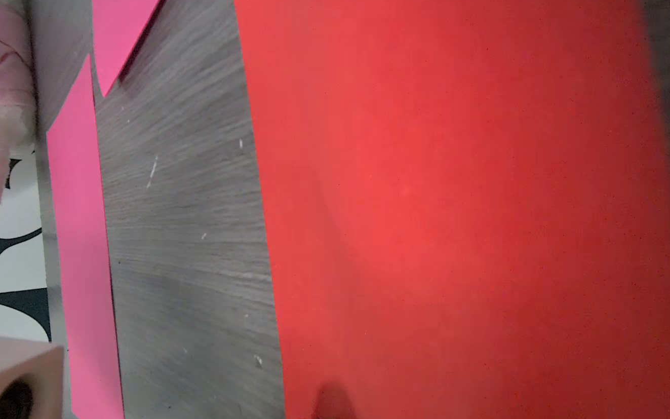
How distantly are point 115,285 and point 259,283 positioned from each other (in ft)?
0.562

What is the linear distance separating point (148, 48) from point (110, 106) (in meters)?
0.068

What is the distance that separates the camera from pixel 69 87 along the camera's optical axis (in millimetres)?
292

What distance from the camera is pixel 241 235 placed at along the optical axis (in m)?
0.118

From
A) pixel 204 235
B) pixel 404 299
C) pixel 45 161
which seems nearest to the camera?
pixel 404 299

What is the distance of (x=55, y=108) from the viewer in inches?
13.25

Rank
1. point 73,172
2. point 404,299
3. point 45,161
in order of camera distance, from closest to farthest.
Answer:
point 404,299
point 73,172
point 45,161

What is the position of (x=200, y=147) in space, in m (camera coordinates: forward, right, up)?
(0.136, -0.054, 0.022)

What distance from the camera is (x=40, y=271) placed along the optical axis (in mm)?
498

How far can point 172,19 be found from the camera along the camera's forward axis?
14.8 centimetres

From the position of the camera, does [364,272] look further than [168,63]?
No

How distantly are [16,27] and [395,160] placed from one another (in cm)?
53.3

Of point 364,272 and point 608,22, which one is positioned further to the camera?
point 364,272

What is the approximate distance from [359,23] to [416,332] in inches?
2.54

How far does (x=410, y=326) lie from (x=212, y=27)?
117 millimetres

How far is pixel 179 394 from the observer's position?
160mm

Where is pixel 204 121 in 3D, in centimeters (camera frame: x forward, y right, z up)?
(13.3, -5.1, 3.1)

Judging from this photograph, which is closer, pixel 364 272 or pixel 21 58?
pixel 364 272

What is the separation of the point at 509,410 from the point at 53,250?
498 mm

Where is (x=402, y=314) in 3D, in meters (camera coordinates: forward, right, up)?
(0.074, 0.015, -0.022)

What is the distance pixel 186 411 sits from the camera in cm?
15.5

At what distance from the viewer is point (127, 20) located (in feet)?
0.558

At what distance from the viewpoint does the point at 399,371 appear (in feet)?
0.244
